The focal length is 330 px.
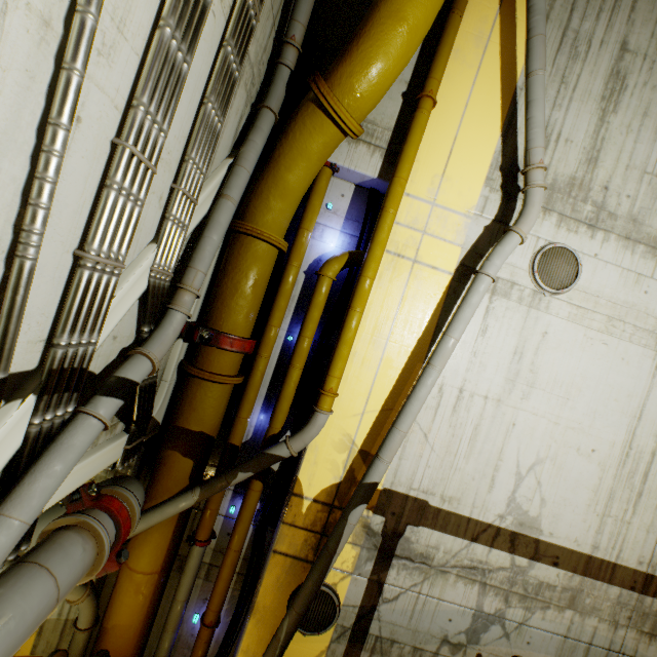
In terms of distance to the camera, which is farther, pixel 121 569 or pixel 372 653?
pixel 372 653

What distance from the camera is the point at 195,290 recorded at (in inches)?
151

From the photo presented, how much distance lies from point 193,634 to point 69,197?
6910mm

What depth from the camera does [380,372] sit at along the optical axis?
515 centimetres

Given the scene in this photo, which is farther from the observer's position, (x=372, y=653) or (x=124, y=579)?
(x=372, y=653)

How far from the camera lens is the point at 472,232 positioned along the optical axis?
5.19 m

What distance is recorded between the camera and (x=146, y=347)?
339 cm

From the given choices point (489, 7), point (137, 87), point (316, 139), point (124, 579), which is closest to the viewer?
point (137, 87)

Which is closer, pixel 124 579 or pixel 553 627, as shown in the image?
pixel 124 579

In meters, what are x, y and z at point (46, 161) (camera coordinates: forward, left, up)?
(1.82, 1.56, 0.92)

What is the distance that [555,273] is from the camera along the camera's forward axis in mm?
5207

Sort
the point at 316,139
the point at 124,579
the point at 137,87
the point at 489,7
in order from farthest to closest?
the point at 489,7 > the point at 124,579 > the point at 316,139 > the point at 137,87

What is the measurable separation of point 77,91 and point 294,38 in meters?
3.81

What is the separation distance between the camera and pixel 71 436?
2.57 m

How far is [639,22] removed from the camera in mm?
5266

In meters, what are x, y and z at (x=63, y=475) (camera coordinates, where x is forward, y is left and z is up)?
(2.47, 1.99, -1.11)

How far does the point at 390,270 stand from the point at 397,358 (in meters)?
1.39

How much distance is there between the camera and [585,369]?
17.4 feet

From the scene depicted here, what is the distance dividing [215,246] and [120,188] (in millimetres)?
1604

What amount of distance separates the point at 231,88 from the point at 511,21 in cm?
478

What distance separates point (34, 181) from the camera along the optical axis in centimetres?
183

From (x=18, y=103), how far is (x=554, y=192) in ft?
20.9

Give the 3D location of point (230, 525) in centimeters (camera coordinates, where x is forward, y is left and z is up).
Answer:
(552, 165, -331)
